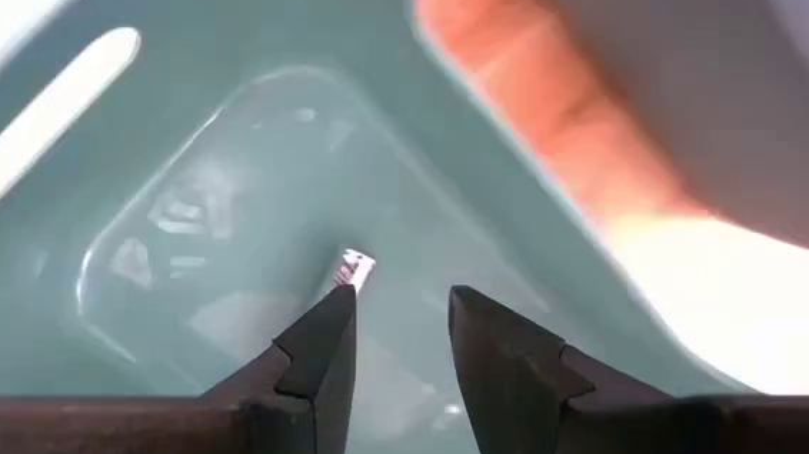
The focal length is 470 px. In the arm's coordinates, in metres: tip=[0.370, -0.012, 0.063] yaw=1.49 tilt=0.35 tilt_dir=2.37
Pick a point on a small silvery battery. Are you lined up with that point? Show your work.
Small silvery battery: at (353, 269)
Going straight down, the gripper lands at: (355, 277)
Gap right in the picture ≈ -0.001 m
Gap up in the picture ≈ 0.003 m
Picture right, in the arm's axes = (cos(yaw), sin(yaw)) = (cos(1.49), sin(1.49)) = (0.081, 0.997)
Picture up, in the arm's axes = (-sin(yaw), cos(yaw)) = (-0.997, 0.081)
Move = gap right × picture right + gap up × picture up = -0.001 × (0.081, 0.997) + 0.003 × (-0.997, 0.081) = (-0.003, -0.001) m
Goal = tip + move = (0.370, -0.012) + (-0.003, -0.001) = (0.367, -0.013) m
Length of the move = √((-0.003)² + (-0.001)²) = 0.003 m
Lined up (within 0.02 m)? 0.003 < 0.02, so yes
